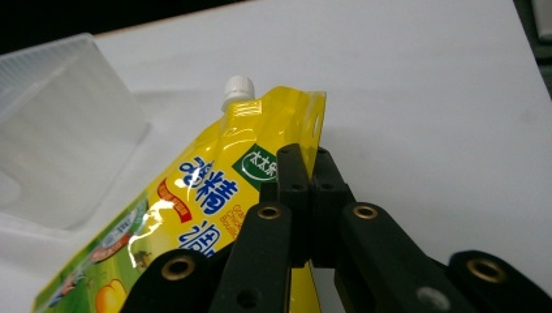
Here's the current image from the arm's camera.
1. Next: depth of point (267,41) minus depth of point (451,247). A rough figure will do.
185 millimeters
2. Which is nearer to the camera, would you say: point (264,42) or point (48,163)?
Point (48,163)
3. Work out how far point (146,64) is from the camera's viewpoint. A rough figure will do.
387 millimeters
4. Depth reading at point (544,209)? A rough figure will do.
133 millimeters
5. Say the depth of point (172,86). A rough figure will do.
325 millimeters
